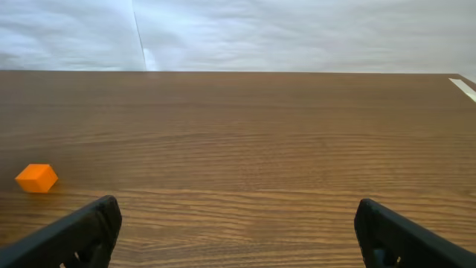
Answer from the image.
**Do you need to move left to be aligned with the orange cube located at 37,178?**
Yep.

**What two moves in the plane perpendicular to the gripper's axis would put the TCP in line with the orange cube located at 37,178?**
Left by 24.8cm, down by 11.2cm.

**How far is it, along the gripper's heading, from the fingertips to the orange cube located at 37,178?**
~15.9cm.

